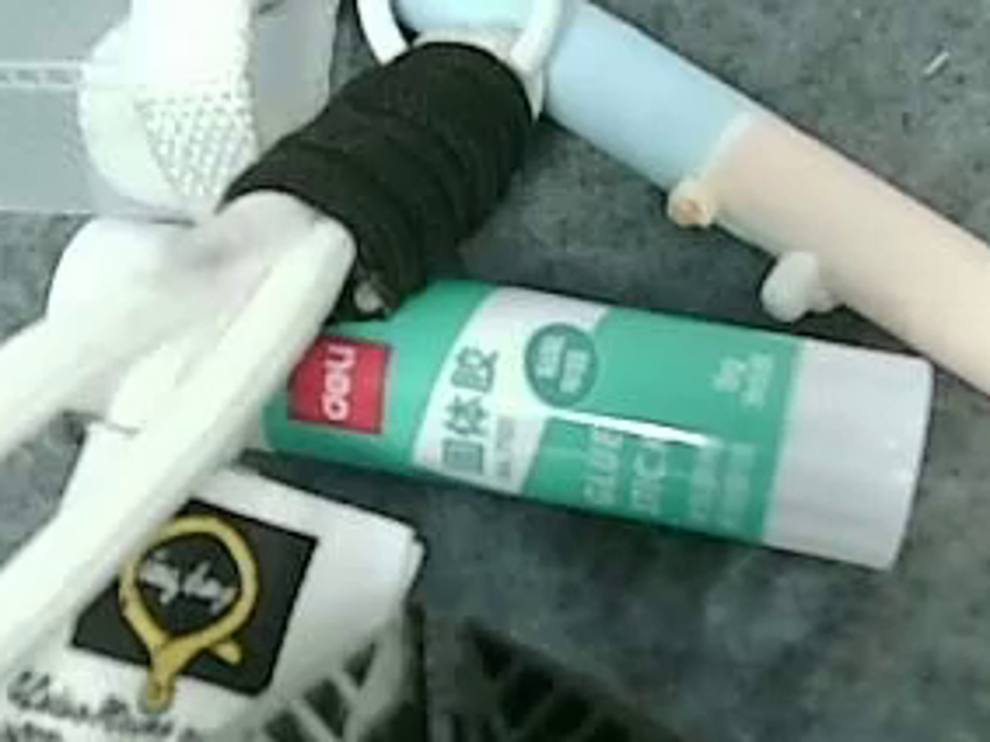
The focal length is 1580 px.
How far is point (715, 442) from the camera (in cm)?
15.1
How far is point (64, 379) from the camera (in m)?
0.124
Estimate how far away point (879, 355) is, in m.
0.155
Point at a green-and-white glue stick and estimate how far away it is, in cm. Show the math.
Pixel: (701, 425)
Endpoints: (579, 506), (617, 310)
Size in the image = sqrt((617 - 579)**2 + (506 - 310)**2) = 200 px
True size ~ 2.0 cm
Distance = focal length * true size / size in the image = 1580 * 2.0 / 200 = 15.8 cm
